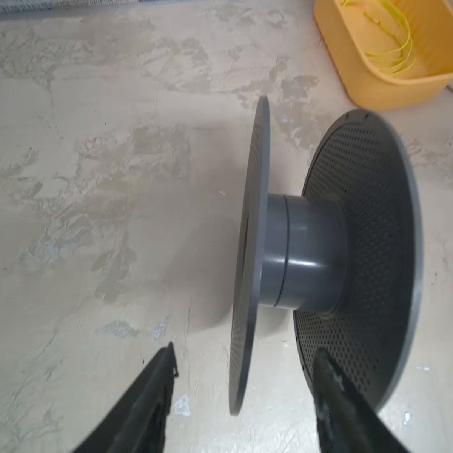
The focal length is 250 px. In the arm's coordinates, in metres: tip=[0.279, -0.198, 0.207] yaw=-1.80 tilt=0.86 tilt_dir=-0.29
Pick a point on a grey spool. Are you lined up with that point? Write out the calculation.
Grey spool: at (330, 246)
Where the gripper would land if it went straight down: (237, 358)
Gap right in the picture: about 0.058 m
Gap up in the picture: about 0.056 m
Picture right, in the arm's axes = (cos(yaw), sin(yaw)) = (cos(-1.80), sin(-1.80)) = (-0.227, -0.974)
Picture up, in the arm's axes = (-sin(yaw), cos(yaw)) = (0.974, -0.227)
Move = gap right * picture right + gap up * picture up = 0.058 * (-0.227, -0.974) + 0.056 * (0.974, -0.227) = (0.041, -0.069) m
Goal = tip + move = (0.279, -0.198) + (0.041, -0.069) = (0.320, -0.267) m
Distance to move = sqrt(0.041^2 + (-0.069)^2) = 0.080 m
Lined up (within 0.02 m)? 0.080 >= 0.02, so no
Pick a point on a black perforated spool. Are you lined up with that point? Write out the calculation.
Black perforated spool: at (360, 170)
Where the gripper would land if it went straight down: (237, 358)
Gap right in the picture: about 0.073 m
Gap up in the picture: about 0.093 m
Picture right, in the arm's axes = (cos(yaw), sin(yaw)) = (cos(-1.80), sin(-1.80)) = (-0.227, -0.974)
Picture up, in the arm's axes = (-sin(yaw), cos(yaw)) = (0.974, -0.227)
Move = gap right * picture right + gap up * picture up = 0.073 * (-0.227, -0.974) + 0.093 * (0.974, -0.227) = (0.074, -0.092) m
Goal = tip + move = (0.279, -0.198) + (0.074, -0.092) = (0.353, -0.290) m
Distance to move = sqrt(0.074^2 + (-0.092)^2) = 0.118 m
Lined up (within 0.02 m)? 0.118 >= 0.02, so no
